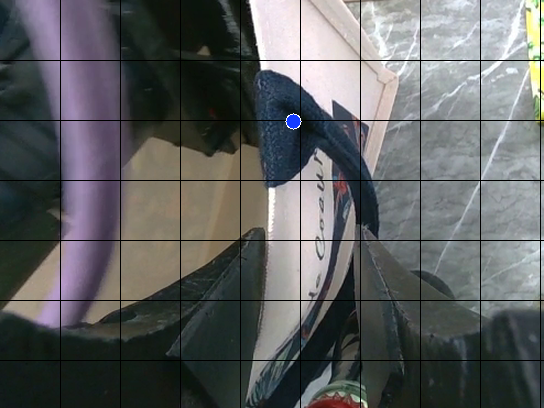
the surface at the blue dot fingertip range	4 centimeters
